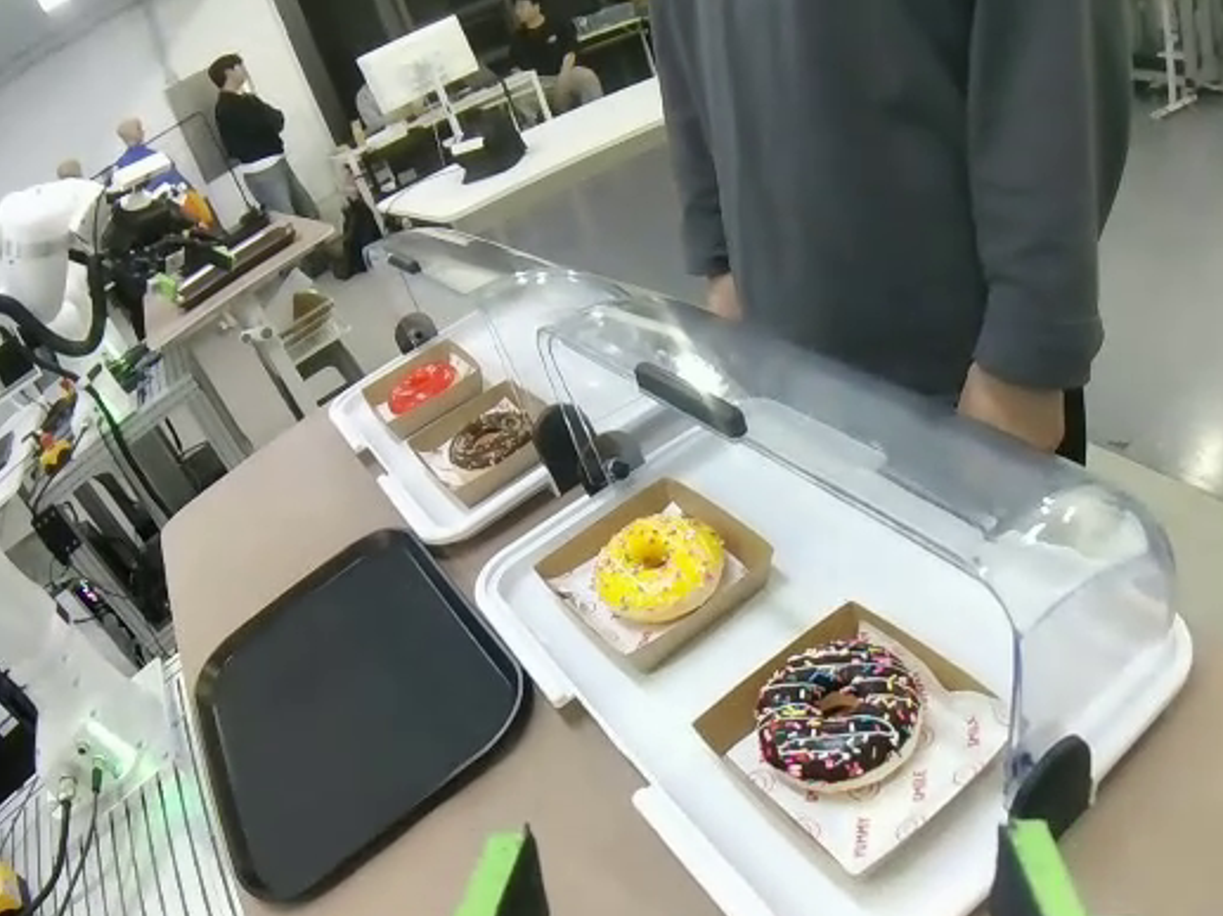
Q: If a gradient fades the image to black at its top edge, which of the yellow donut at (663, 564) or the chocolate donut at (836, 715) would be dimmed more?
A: the yellow donut
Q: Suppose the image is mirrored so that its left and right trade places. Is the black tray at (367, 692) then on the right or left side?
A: right
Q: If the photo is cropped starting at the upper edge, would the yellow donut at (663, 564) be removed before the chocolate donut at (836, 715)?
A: yes
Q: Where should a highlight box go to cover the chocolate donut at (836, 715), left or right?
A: right
